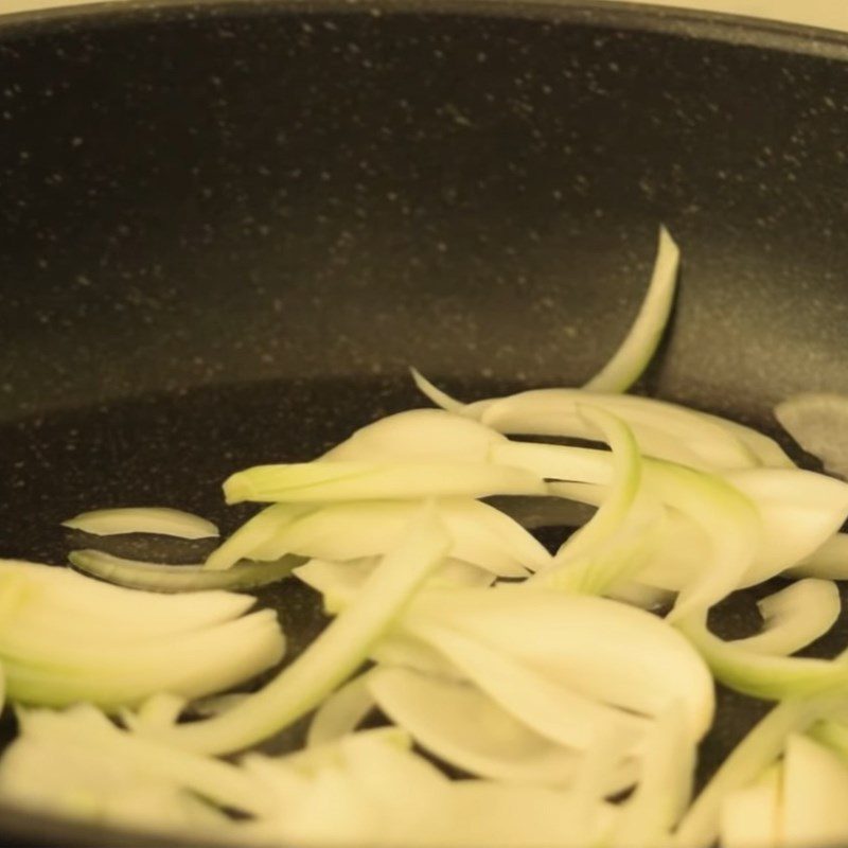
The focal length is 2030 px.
- object length the green-tinged onion slice located at x=376, y=480: 0.059 m
- the onion slice located at x=325, y=648 physical width: 0.008 m
